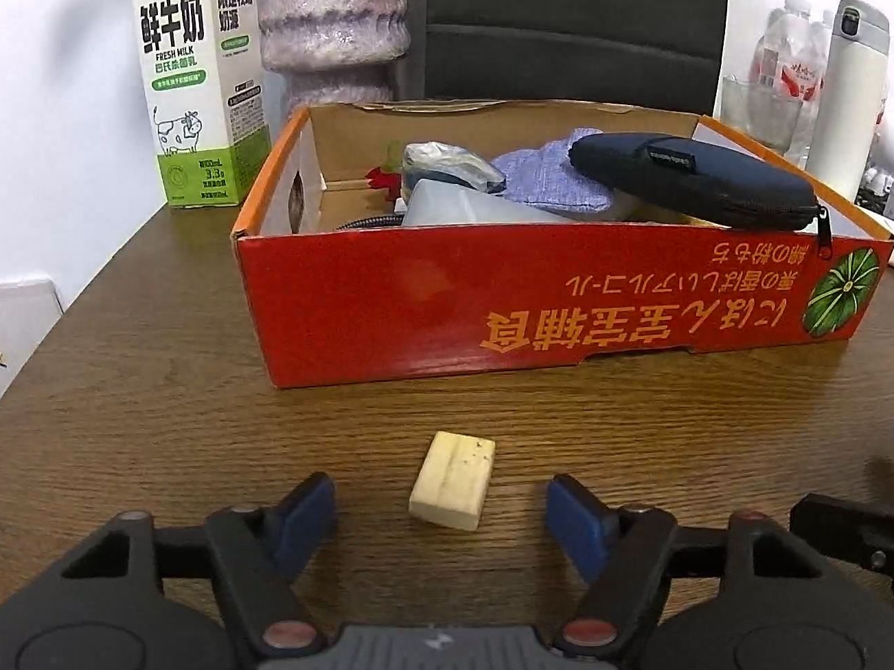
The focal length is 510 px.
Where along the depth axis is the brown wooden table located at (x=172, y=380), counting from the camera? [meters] It's about 0.213 meters away.
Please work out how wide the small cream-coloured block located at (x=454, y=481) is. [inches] Looks like 0.9 inches.
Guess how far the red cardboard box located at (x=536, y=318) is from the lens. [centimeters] Estimated at 19.6 centimeters.
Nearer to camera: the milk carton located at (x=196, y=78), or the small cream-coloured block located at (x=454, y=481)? Should be the small cream-coloured block.
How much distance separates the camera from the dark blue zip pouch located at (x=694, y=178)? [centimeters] Around 17.9 centimeters.
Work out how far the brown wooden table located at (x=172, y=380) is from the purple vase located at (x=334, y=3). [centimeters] ~30.1 centimeters
